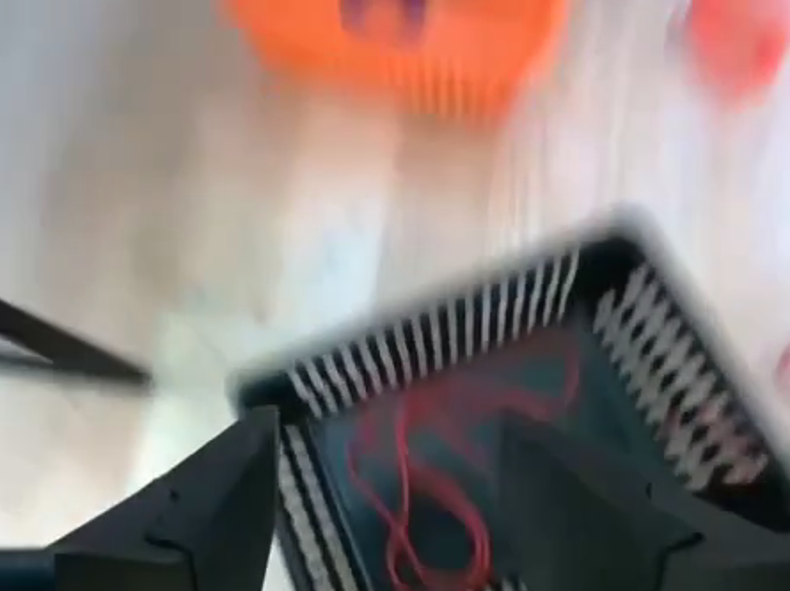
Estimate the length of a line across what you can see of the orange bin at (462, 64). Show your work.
Physical size ≈ 15.1 cm
Edges: (265, 59), (549, 59)
Size in the image = 549 − 265 = 284 px
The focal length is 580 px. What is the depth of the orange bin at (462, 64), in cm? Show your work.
Depth = focal length × physical size / size in the image = 580 × 15.1 / 284 = 30.8 cm
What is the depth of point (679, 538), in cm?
6.0
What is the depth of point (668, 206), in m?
0.269
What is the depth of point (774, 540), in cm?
6.2
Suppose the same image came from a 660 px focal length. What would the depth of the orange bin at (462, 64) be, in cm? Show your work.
Depth = focal length × physical size / size in the image = 660 × 15.1 / 284 = 35.1 cm
